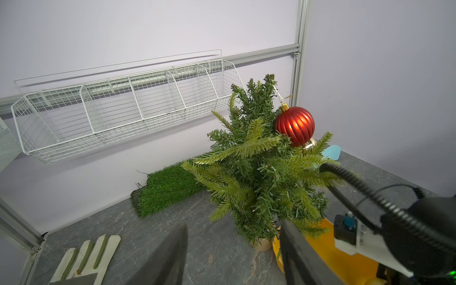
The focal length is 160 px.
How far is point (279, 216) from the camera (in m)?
0.249
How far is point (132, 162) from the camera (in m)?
0.606
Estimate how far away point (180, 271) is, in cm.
8.4
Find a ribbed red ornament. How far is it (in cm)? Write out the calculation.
Position in the image: (294, 125)
Edge pixels: (283, 111), (310, 139)
Apparent span = sqrt((310 - 283)^2 + (139 - 111)^2) = 39 px
True span ≈ 5.3 cm
Depth = focal length * true span / apparent span = 160 * 5.3 / 39 = 21.7 cm
